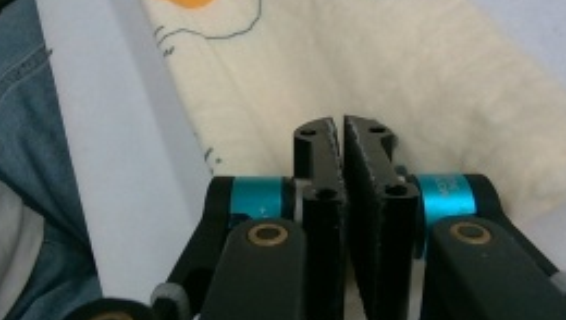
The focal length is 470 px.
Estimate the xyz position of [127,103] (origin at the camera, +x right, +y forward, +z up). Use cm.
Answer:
(-5.2, 15.8, 1.9)

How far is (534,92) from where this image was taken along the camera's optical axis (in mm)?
106

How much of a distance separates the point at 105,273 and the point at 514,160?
0.362 feet

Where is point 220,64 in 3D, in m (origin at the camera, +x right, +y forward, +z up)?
(-0.019, 0.146, 0.030)

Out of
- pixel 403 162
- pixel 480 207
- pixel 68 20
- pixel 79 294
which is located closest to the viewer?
pixel 480 207

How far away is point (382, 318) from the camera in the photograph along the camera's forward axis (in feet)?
0.27

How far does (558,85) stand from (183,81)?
0.336 ft

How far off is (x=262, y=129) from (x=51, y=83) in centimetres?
25.7

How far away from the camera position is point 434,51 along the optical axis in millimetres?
118

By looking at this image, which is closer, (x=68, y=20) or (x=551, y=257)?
(x=551, y=257)

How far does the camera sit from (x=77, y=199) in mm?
332

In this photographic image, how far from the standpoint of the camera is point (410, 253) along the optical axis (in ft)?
0.26

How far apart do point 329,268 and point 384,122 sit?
4.1 cm

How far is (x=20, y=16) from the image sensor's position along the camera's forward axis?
0.34 metres

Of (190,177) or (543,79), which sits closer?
(543,79)

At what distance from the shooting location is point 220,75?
0.473ft

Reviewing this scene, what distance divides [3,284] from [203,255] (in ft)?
0.82

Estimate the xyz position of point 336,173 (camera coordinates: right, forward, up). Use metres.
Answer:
(0.009, 0.084, -0.002)

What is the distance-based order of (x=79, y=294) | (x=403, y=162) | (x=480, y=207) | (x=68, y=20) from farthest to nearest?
(x=79, y=294), (x=68, y=20), (x=403, y=162), (x=480, y=207)

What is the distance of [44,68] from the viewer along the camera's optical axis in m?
0.32

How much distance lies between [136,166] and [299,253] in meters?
0.09

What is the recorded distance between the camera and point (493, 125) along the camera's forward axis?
0.10 meters
